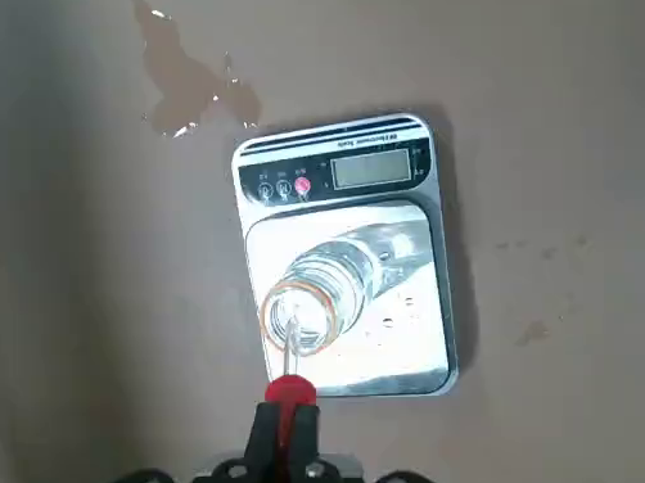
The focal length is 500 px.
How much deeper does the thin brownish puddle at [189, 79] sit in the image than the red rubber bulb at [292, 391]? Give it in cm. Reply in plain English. The camera's distance to the thin brownish puddle at [189, 79] is greater than its distance to the red rubber bulb at [292, 391] by 23.2 centimeters.
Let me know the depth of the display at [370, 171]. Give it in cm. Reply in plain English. From the viewpoint of this photo, the display at [370, 171] is 34.8 centimeters away.
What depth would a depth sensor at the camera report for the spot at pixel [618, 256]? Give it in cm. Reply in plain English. The distance between the lens and the spot at pixel [618, 256] is 33.7 centimeters.
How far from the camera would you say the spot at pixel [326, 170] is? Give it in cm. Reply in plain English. The depth at the spot at pixel [326, 170] is 35.6 centimeters.
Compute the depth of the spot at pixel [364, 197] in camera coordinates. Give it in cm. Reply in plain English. The distance between the lens and the spot at pixel [364, 197] is 35.1 centimeters.
